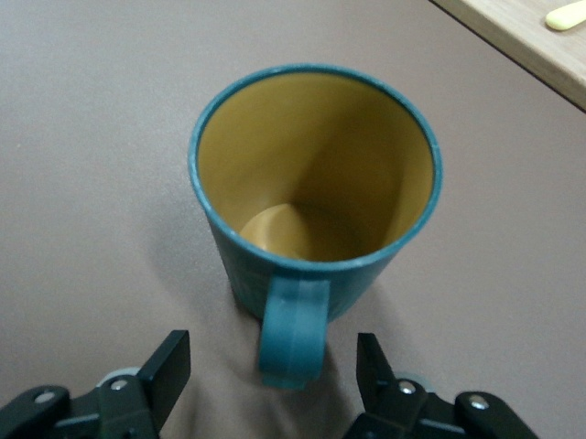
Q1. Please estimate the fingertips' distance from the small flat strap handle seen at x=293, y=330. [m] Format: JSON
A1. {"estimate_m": 0.075}

